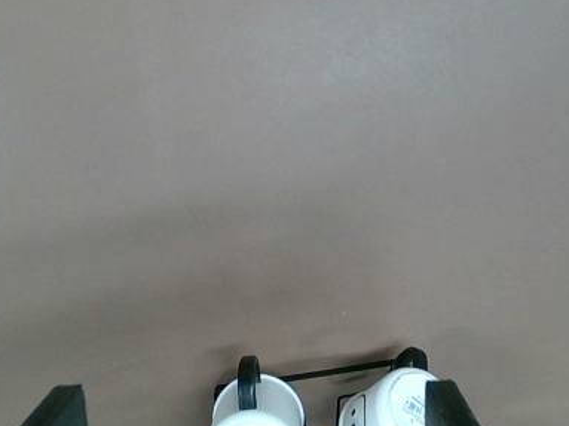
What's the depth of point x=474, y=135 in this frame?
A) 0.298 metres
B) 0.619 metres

B

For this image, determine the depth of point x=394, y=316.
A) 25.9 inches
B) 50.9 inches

A

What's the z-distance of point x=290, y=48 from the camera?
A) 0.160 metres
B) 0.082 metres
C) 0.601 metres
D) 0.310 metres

C

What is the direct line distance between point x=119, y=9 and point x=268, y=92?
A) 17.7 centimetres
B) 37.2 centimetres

A

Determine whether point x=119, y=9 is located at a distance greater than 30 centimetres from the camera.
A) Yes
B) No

A

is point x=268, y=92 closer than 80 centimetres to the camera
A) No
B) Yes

B

